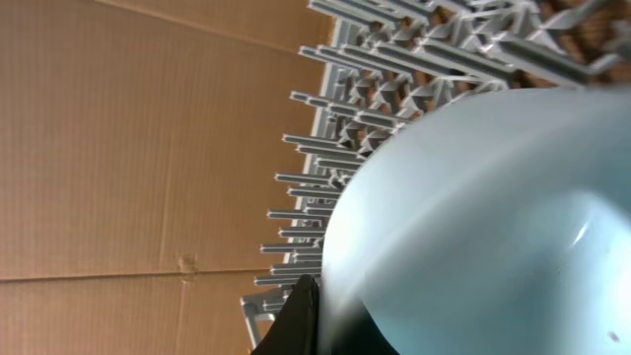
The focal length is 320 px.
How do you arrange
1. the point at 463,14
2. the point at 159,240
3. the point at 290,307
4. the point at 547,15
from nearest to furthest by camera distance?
the point at 290,307, the point at 547,15, the point at 463,14, the point at 159,240

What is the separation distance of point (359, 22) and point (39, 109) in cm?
41.0

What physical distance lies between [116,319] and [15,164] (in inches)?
10.61

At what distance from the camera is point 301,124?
0.529 metres

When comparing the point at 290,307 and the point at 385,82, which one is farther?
the point at 385,82

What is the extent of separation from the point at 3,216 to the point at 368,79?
495 millimetres

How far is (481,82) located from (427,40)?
75 millimetres

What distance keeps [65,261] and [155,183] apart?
0.539 feet

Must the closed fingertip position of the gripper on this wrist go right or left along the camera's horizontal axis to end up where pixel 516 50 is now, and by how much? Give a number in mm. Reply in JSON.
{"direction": "right", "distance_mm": 100}

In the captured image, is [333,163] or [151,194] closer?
[333,163]

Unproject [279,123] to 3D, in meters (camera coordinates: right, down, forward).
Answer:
(-0.062, -0.087, 0.516)

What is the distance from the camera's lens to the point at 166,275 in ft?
1.681

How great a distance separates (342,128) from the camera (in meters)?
0.433

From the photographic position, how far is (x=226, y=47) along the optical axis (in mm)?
460

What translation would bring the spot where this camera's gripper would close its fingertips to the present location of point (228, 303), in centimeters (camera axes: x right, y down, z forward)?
(-15.9, 18.9, 47.2)

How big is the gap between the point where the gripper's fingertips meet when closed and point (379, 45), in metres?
0.205

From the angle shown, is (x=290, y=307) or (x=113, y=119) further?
(x=113, y=119)

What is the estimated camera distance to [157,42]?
16.81 inches

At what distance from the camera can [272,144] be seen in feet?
1.708

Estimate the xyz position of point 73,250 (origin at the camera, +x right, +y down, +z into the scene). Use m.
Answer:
(-0.348, 0.104, 0.451)

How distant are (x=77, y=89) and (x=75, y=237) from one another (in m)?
0.205

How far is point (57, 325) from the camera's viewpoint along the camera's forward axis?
1.539 ft

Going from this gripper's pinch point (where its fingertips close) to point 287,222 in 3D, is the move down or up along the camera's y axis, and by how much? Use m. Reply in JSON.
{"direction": "down", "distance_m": 0.045}

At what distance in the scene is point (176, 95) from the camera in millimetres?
451

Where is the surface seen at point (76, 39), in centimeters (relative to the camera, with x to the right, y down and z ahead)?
(-30.0, -17.1, 39.3)

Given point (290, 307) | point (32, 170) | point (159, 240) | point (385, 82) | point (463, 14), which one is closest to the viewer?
point (290, 307)

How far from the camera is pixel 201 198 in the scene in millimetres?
501
